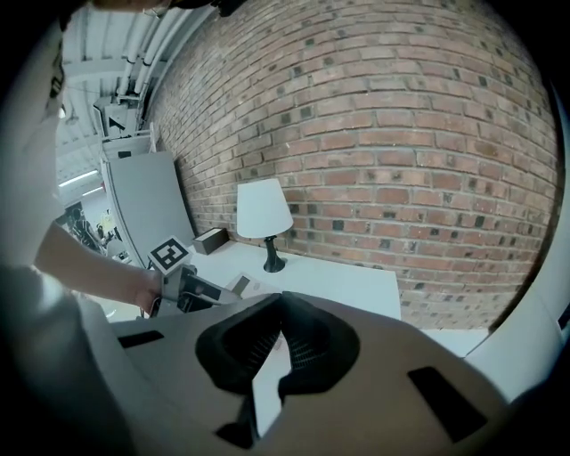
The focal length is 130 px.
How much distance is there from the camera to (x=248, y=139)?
0.529 meters

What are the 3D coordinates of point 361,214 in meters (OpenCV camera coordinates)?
(0.264, -0.037, 0.425)

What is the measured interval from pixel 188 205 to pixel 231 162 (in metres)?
0.769

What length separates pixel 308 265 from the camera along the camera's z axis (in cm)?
55.1

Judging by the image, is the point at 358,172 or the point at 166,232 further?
the point at 166,232

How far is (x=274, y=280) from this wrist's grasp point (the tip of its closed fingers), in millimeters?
431

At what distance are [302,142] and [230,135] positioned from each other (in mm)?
390

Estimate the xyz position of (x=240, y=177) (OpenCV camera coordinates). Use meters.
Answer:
(-0.223, -0.238, 0.639)

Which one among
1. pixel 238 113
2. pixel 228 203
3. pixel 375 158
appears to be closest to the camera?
pixel 375 158

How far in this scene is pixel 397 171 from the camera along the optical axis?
1.038 feet

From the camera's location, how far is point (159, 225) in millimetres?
801

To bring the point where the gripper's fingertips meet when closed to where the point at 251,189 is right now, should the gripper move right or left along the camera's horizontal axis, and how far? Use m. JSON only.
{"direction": "left", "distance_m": 0.098}

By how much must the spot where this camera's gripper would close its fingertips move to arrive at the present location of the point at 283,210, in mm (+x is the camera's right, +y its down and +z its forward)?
(5, -101, 338)

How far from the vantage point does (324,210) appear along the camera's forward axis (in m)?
0.490

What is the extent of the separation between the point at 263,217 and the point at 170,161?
1.047m

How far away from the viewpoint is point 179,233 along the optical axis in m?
0.943

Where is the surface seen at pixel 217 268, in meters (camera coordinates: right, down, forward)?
(-0.328, 0.216, 0.608)

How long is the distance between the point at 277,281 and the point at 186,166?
1.082m

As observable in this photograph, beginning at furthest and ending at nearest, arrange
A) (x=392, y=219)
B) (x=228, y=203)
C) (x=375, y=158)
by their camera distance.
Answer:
(x=228, y=203) > (x=392, y=219) > (x=375, y=158)

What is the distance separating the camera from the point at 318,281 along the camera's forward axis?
0.462m

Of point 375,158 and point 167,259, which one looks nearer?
point 167,259

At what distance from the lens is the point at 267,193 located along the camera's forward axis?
0.418 m

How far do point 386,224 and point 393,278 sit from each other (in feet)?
0.669

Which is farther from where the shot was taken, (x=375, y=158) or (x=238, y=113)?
(x=238, y=113)

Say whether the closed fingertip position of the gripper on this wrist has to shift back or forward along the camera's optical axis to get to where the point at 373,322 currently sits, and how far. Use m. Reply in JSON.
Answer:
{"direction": "back", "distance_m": 0.055}

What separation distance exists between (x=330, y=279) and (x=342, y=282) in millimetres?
44

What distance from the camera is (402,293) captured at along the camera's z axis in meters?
0.428
